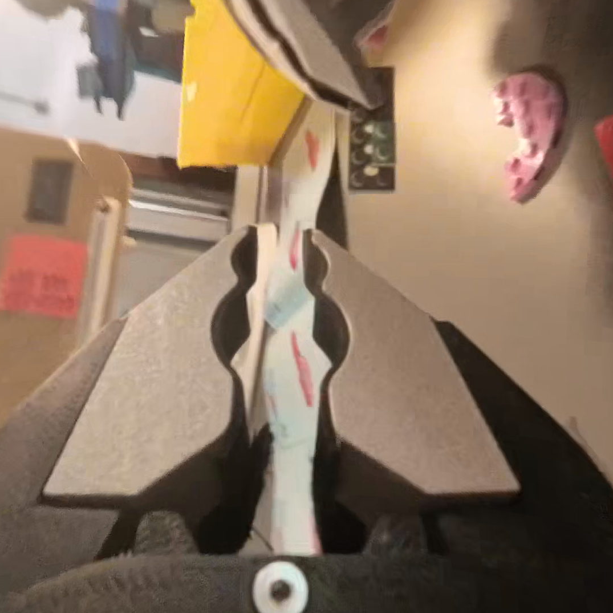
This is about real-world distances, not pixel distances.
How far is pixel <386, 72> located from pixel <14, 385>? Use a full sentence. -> Taking depth into account, pixel <386, 72> and pixel <14, 385> are 450 mm apart.
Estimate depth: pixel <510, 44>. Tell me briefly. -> The camera is separated from pixel <510, 44> by 174 mm.
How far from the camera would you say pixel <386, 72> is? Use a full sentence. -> The distance between the camera and pixel <386, 72> comes out to 161 mm.
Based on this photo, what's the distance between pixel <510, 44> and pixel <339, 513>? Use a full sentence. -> Taking depth into account, pixel <510, 44> and pixel <339, 513> are 229 mm apart.
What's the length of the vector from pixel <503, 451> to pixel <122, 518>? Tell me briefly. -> Pixel <503, 451> and pixel <122, 518> sit about 56 mm from each other.
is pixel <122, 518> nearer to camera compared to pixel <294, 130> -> Yes.
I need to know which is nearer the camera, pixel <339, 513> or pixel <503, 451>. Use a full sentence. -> In this photo, of pixel <339, 513> and pixel <503, 451>, the one closer to the camera is pixel <503, 451>.
